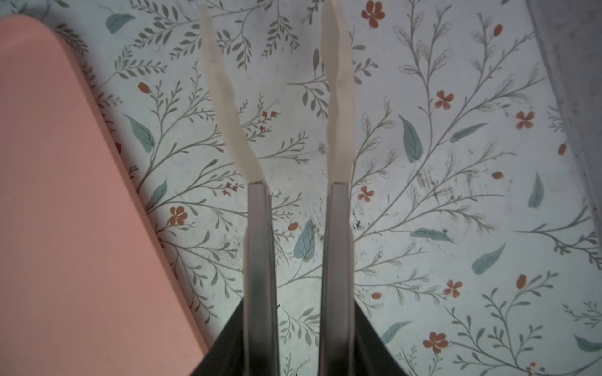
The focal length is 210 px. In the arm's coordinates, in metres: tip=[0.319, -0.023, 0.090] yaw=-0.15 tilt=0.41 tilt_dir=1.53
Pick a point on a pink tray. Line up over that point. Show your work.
Pink tray: pixel (65, 195)
Where the gripper would land: (301, 242)
Error right in the image ≈ -0.190 m
Error up in the image ≈ 0.036 m
Image right, in the arm's axes = (cos(yaw), sin(yaw)) = (cos(-0.15), sin(-0.15)) = (0.989, -0.149)
Image up, in the arm's axes = (-sin(yaw), cos(yaw)) = (0.149, 0.989)
Move = error right * image right + error up * image up = -0.190 * (0.989, -0.149) + 0.036 * (0.149, 0.989) = (-0.183, 0.064) m
Goal = tip + move = (0.319, -0.023) + (-0.183, 0.064) = (0.136, 0.041) m
Length of the move = sqrt((-0.183)^2 + 0.064^2) = 0.194 m
Lined up before the move (within 0.02 m)? 0.194 >= 0.02, so no
